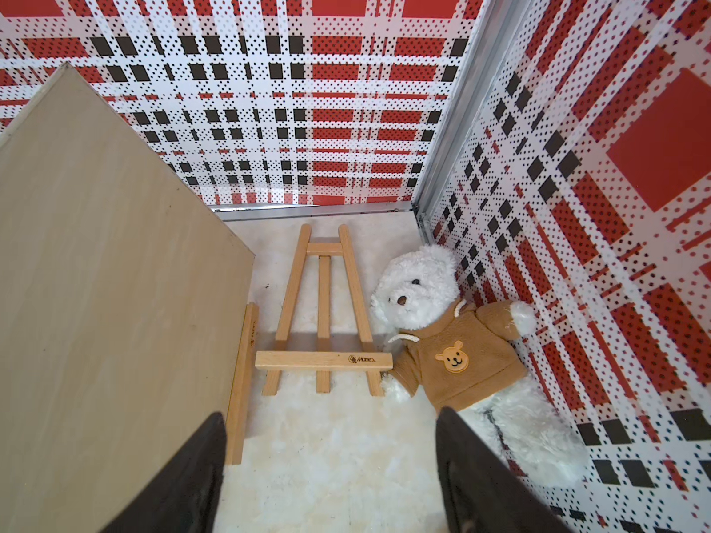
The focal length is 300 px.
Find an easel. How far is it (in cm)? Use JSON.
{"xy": [371, 361], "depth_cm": 41.9}
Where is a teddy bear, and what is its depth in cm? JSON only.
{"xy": [457, 358], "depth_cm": 39.0}
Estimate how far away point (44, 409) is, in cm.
20.4
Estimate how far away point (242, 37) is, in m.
0.397
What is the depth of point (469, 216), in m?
0.513
